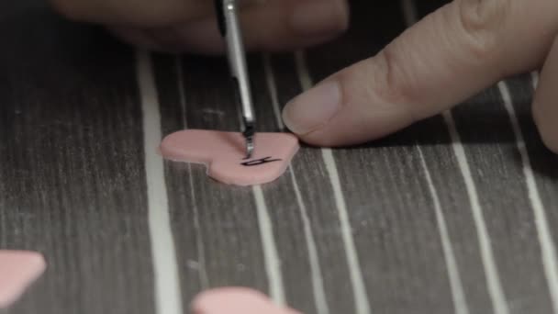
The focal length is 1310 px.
the metal nib @ <249, 138> distance from lens: 28.9 centimeters
length (the pink cookie piece @ <233, 153>): 2.9 centimeters
camera range to the pink cookie piece @ <233, 153>: 28.8 centimeters
